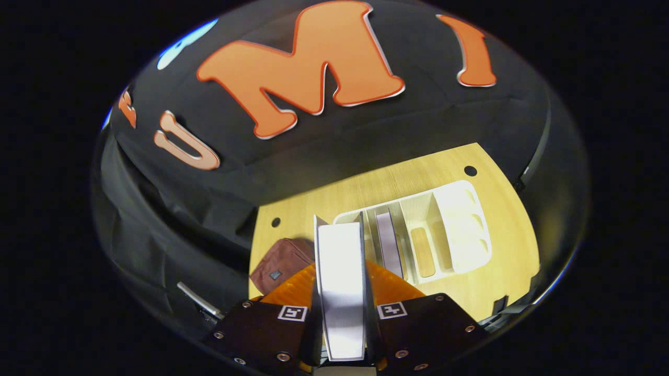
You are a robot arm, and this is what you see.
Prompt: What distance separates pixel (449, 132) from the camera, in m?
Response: Approximately 0.443 metres

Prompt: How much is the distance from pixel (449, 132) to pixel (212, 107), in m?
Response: Approximately 0.718 metres

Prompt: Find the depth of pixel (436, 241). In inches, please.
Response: Approximately 16.3 inches

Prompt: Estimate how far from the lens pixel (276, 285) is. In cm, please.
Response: Approximately 48.5 centimetres

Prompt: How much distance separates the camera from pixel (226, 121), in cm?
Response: Approximately 32.6 centimetres

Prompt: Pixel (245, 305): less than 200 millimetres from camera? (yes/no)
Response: Yes

